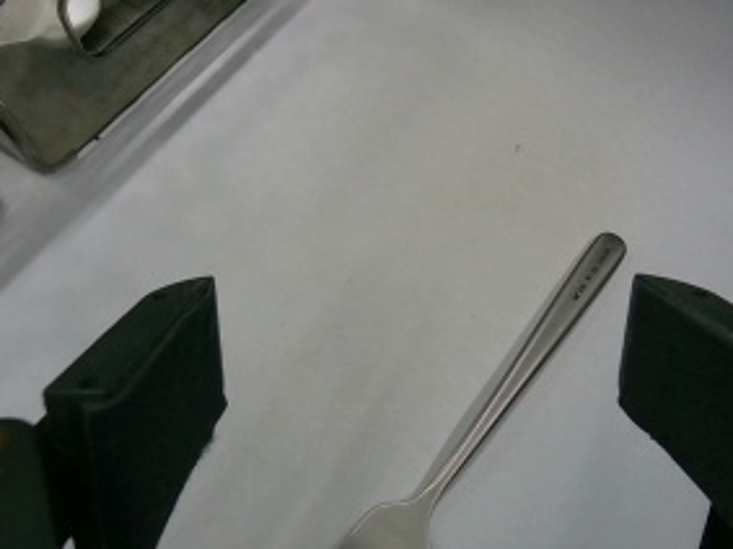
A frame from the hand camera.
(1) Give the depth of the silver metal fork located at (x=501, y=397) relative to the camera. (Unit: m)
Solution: I'd say 0.194 m.
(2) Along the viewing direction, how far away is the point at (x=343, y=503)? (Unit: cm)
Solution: Looks like 17.5 cm.
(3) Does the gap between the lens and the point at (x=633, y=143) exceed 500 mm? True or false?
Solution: False
